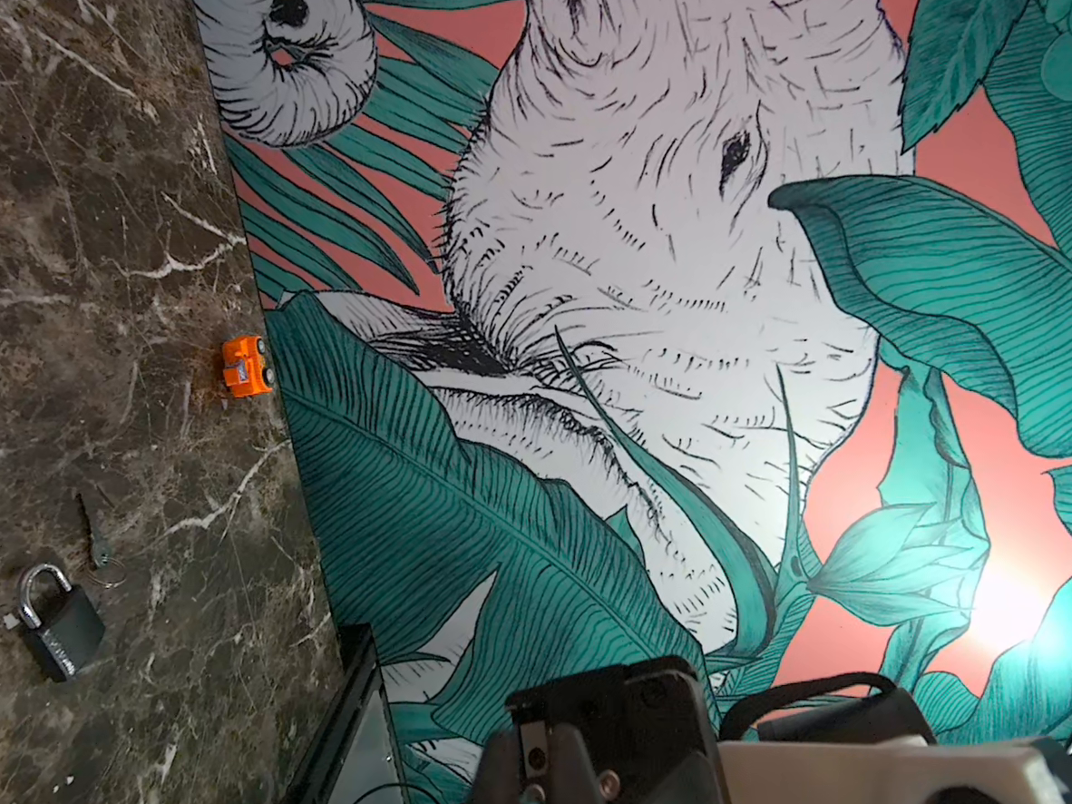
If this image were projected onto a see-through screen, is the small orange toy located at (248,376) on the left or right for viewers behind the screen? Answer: right
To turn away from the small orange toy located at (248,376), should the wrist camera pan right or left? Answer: right
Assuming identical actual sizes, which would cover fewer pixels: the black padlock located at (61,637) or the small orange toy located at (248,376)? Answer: the small orange toy
